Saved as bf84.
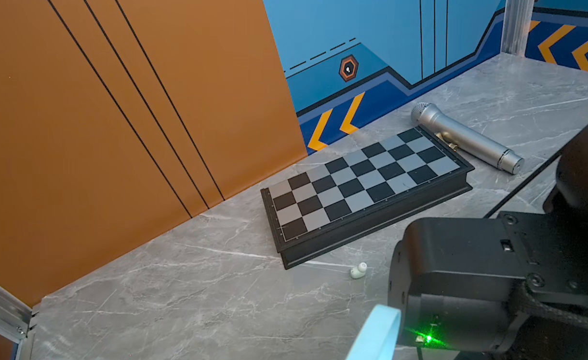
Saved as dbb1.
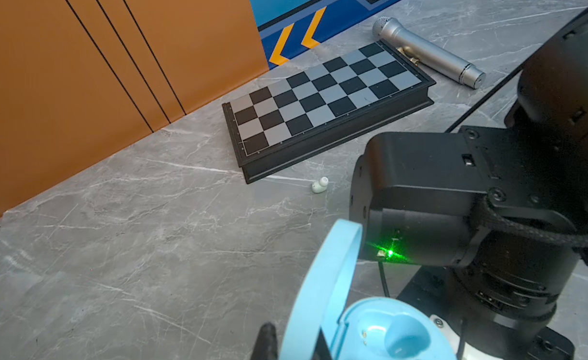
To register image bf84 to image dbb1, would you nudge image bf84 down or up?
up
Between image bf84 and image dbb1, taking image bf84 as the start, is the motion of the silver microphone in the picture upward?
yes
